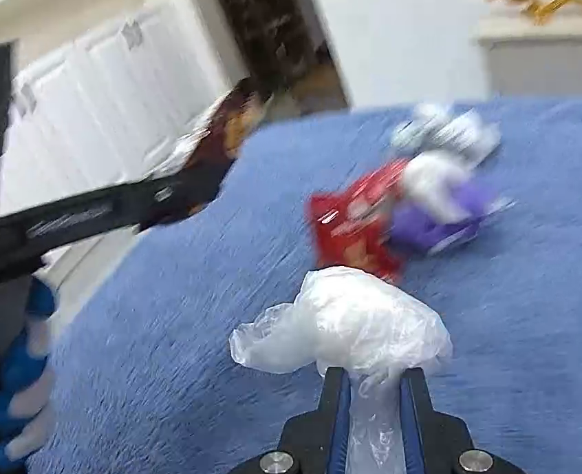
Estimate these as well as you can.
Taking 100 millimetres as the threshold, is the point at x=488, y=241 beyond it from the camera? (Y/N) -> Y
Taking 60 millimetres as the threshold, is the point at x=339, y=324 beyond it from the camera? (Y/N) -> Y
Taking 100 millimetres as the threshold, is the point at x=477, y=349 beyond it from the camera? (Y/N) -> Y
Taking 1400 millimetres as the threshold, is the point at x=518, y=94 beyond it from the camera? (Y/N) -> N
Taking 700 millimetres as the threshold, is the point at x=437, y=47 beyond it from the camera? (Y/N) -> Y
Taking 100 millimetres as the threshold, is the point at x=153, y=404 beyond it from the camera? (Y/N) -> Y
